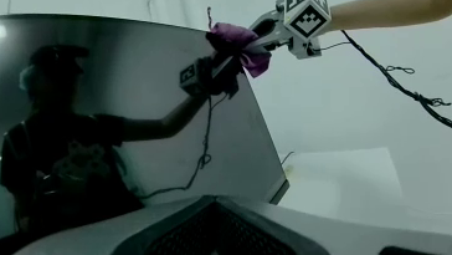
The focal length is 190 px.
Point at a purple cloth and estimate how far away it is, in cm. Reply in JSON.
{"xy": [239, 37], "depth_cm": 40.5}
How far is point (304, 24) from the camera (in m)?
0.310
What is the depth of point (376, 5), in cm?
24.7
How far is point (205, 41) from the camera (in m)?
0.357
